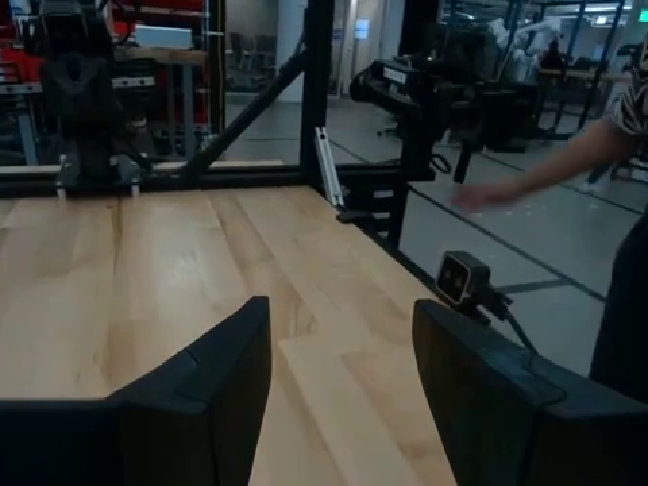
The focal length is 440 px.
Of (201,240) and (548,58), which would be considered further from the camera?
(548,58)

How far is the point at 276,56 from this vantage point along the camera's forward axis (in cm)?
536.0

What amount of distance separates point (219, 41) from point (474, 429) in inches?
173.56

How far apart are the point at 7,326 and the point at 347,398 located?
30.6 cm

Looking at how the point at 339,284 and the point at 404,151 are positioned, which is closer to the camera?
the point at 339,284

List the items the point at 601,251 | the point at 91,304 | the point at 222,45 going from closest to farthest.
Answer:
the point at 91,304, the point at 601,251, the point at 222,45

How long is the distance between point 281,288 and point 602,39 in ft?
19.255

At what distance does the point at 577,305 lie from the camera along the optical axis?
2205mm

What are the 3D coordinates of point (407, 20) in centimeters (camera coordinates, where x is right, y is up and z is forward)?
(101.4, 272.5, 539.2)

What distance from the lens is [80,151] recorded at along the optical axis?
0.657 m

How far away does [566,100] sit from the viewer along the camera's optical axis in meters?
5.224

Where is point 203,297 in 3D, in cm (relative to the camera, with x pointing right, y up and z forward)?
(-12.6, -5.7, 45.0)

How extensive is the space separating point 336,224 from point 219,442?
605 millimetres

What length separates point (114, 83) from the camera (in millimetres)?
523

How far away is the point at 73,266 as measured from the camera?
18.87 inches

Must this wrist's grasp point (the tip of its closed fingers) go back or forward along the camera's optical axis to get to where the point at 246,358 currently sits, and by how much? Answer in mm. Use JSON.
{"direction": "back", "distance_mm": 34}

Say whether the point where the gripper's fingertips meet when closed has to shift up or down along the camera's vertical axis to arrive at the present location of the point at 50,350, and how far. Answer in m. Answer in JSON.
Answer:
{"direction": "down", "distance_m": 0.070}

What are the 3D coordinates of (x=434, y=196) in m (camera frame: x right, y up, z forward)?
(0.894, 0.379, 3.596)

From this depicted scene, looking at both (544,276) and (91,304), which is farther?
(544,276)

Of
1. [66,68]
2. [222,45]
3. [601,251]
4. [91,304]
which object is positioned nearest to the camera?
[91,304]

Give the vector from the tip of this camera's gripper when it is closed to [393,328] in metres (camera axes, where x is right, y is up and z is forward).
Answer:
(0.061, -0.064, 0.322)

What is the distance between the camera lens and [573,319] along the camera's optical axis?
2.094 metres

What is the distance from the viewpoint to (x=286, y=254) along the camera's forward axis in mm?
557

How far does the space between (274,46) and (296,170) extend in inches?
198.37

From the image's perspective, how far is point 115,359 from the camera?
0.353 meters

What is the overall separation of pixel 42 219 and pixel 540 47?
578.9cm

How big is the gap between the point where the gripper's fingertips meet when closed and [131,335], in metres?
0.332
